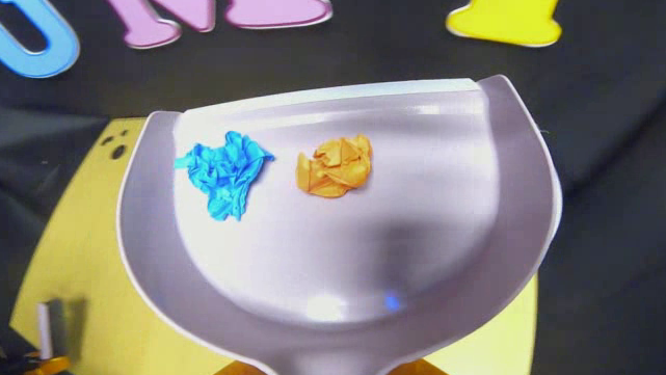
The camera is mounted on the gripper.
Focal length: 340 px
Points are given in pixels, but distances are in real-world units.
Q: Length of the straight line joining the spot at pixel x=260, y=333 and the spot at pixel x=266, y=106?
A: 12.6 cm
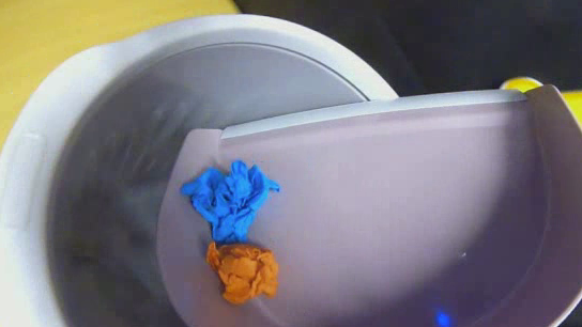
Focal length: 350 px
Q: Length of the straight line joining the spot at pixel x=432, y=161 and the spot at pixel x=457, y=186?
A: 1.8 cm
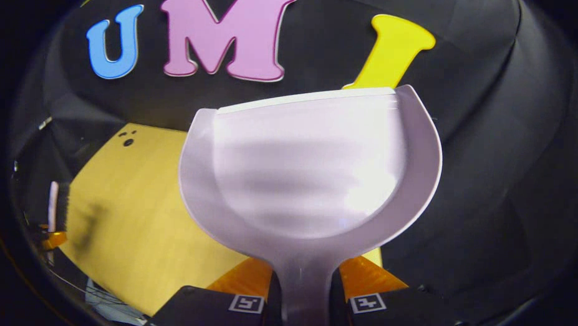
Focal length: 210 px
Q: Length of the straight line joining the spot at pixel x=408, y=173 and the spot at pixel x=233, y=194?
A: 13.8 cm
